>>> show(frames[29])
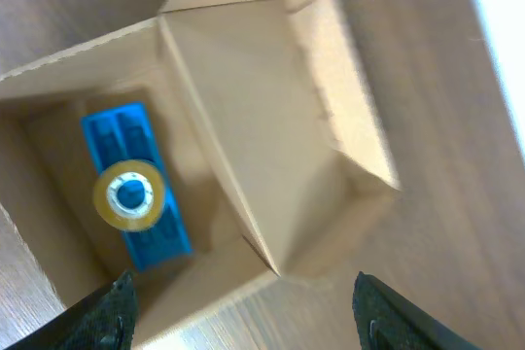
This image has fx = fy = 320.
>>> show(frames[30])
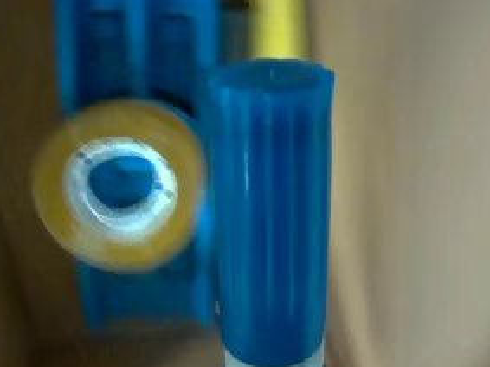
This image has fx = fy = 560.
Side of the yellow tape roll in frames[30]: left.
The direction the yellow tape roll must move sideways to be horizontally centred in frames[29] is right.
